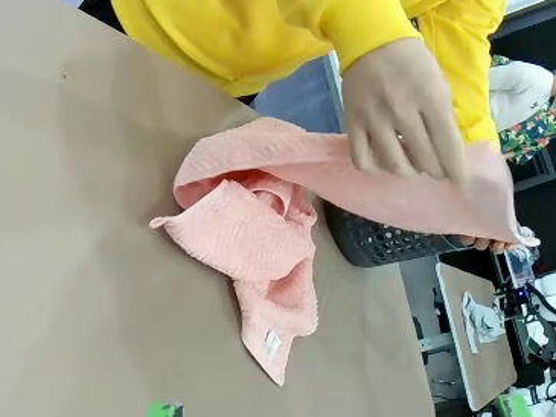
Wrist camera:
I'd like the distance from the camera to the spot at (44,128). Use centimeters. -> 51.3 centimeters
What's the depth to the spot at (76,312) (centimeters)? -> 47.4 centimeters
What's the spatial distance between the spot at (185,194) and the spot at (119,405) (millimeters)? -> 265 millimeters
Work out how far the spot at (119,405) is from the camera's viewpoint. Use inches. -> 18.6 inches
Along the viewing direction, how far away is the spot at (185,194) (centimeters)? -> 64.8 centimeters
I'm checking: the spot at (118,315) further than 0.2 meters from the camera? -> yes
